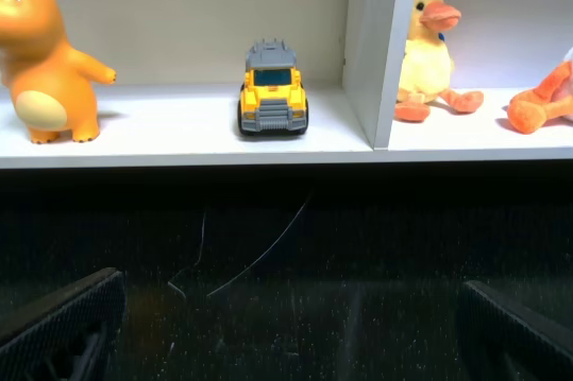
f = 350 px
1. Tell me whether the round orange toy @ <49, 72> sits left of the fingers.
yes
2. Please find the distance between the yellow toy truck @ <273, 101> and the gripper's fingertips. A rough figure will do. Tell me briefly.
About 9 inches.
3. Along the gripper's pointing direction, how far is the fingertip plane from the round orange toy @ <49, 72>? A rough figure will do. Tell me briefly.
About 8 inches along the axis.
4. Using the camera on the wrist, should the hand be nudged up or down to point right at the round orange toy @ <49, 72>? Tell me briefly.
Up from the camera's view.
